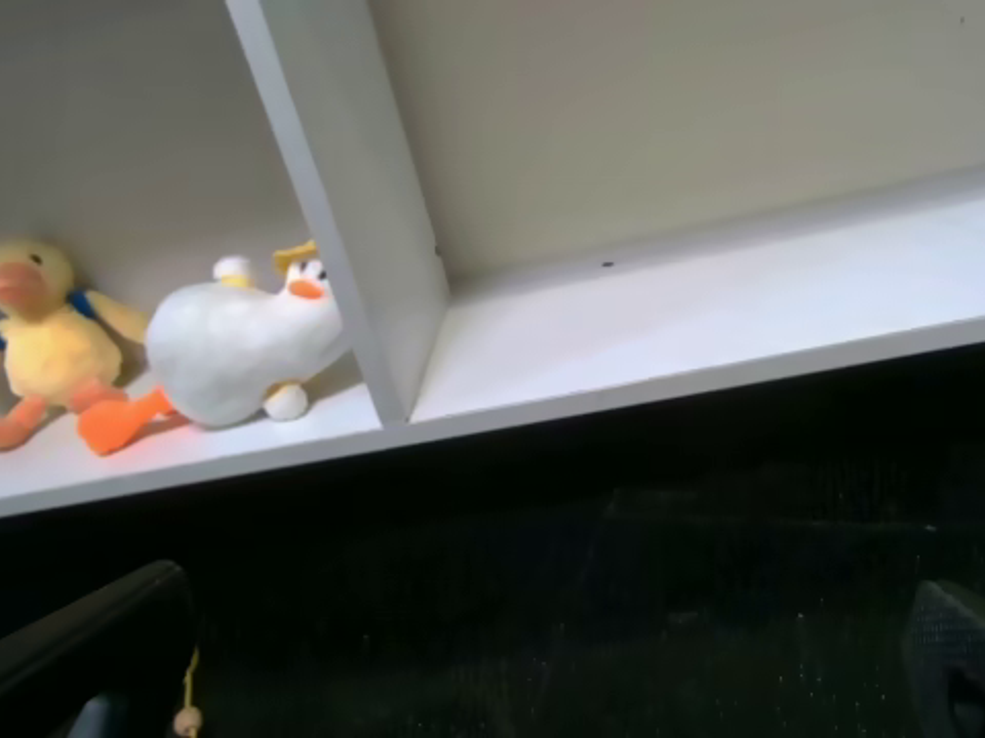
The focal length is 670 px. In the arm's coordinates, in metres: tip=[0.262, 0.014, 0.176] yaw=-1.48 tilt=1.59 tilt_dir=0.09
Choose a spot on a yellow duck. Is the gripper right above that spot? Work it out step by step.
Yellow duck: pixel (37, 337)
Spot straight below the gripper: below the picture
Error right in the picture: about -0.318 m
Error up in the picture: about 0.303 m
Picture right, in the arm's axes = (cos(yaw), sin(yaw)) = (cos(-1.48), sin(-1.48)) = (0.091, -0.996)
Picture up, in the arm's axes = (-sin(yaw), cos(yaw)) = (0.996, 0.091)
Move = error right * picture right + error up * picture up = -0.318 * (0.091, -0.996) + 0.303 * (0.996, 0.091) = (0.273, 0.344) m
Target = tip + move = (0.262, 0.014) + (0.273, 0.344) = (0.535, 0.358) m
Distance to move = sqrt(0.273^2 + 0.344^2) = 0.439 m
Lined up (within 0.02 m)? 0.439 >= 0.02, so no
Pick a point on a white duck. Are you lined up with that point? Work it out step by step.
White duck: pixel (241, 351)
Spot straight below the gripper: below the picture
Error right in the picture: about -0.153 m
Error up in the picture: about 0.226 m
Picture right, in the arm's axes = (cos(yaw), sin(yaw)) = (cos(-1.48), sin(-1.48)) = (0.091, -0.996)
Picture up, in the arm's axes = (-sin(yaw), cos(yaw)) = (0.996, 0.091)
Move = error right * picture right + error up * picture up = -0.153 * (0.091, -0.996) + 0.226 * (0.996, 0.091) = (0.211, 0.173) m
Target = tip + move = (0.262, 0.014) + (0.211, 0.173) = (0.473, 0.187) m
Distance to move = sqrt(0.211^2 + 0.173^2) = 0.273 m
Lined up (within 0.02 m)? 0.273 >= 0.02, so no
